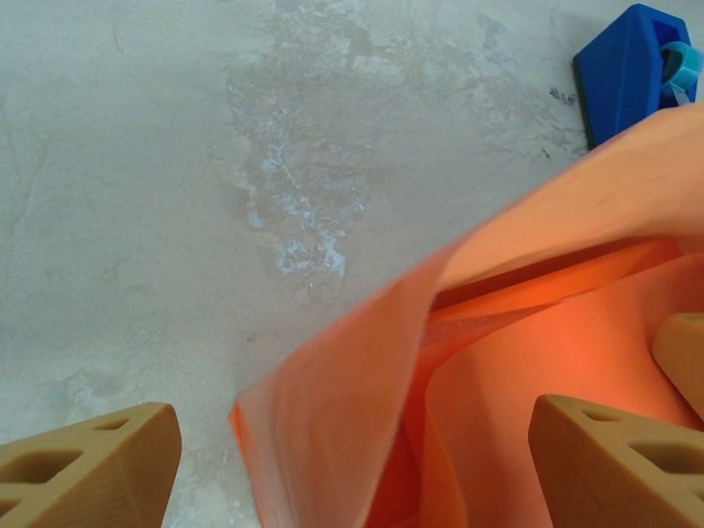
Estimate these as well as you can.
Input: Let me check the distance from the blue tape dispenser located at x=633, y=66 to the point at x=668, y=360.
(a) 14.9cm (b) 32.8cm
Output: (b)
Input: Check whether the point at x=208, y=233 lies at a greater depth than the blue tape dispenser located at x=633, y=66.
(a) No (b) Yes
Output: (a)
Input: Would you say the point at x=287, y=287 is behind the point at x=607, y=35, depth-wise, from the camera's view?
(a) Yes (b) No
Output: (b)
